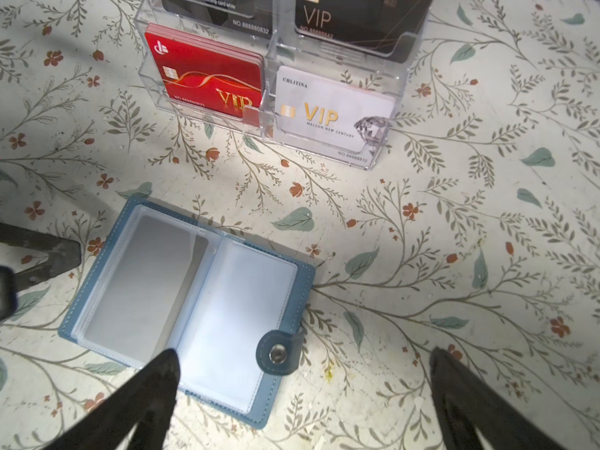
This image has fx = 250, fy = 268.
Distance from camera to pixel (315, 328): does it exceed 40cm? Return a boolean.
false
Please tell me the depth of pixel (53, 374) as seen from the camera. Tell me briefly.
Pixel (53, 374) sits about 18.4cm away.
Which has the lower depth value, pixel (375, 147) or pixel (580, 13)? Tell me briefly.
Pretty sure it's pixel (375, 147).
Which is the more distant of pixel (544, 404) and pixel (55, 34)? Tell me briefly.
The more distant is pixel (55, 34).
